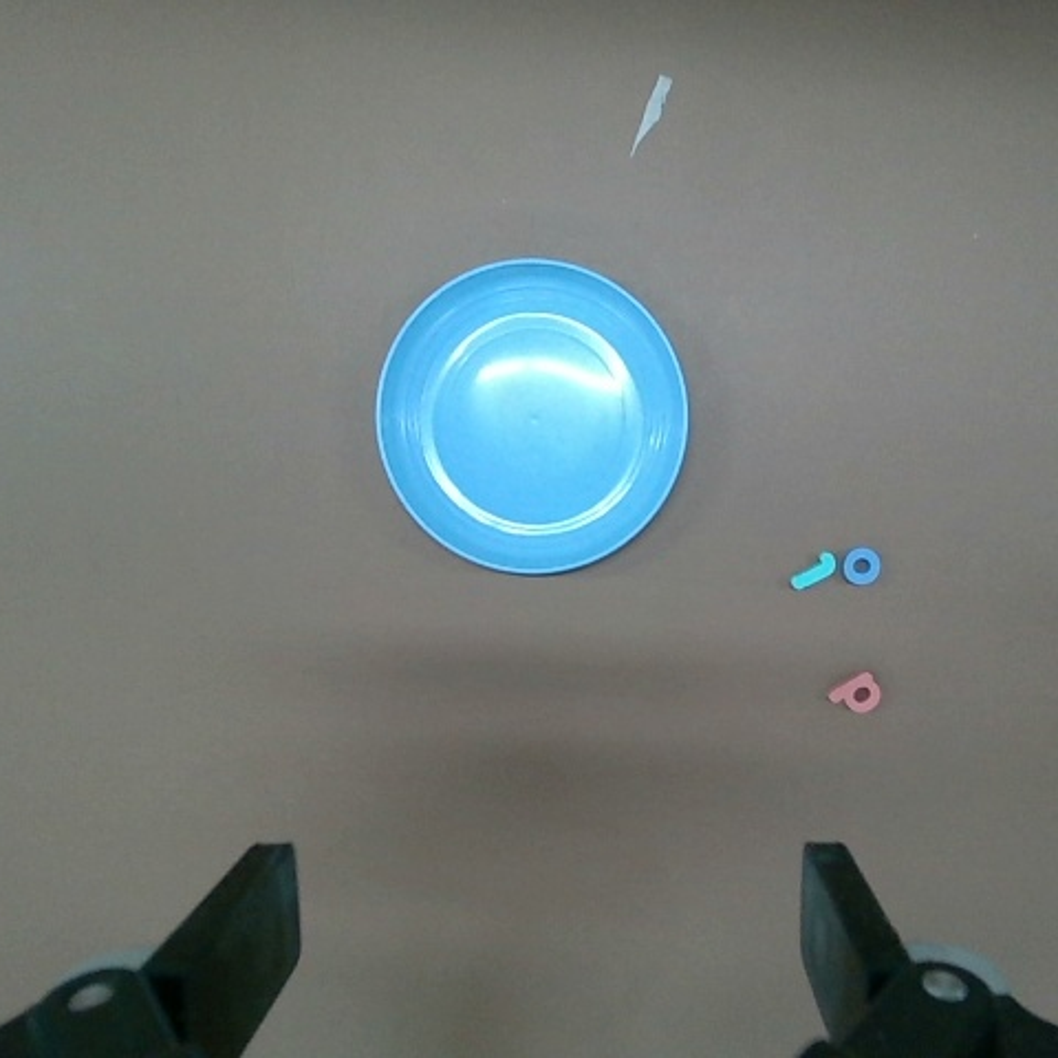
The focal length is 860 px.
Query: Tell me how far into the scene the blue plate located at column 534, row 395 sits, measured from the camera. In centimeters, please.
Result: Close to 55.6cm.
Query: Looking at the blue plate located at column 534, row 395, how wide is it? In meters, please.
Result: Approximately 0.197m.
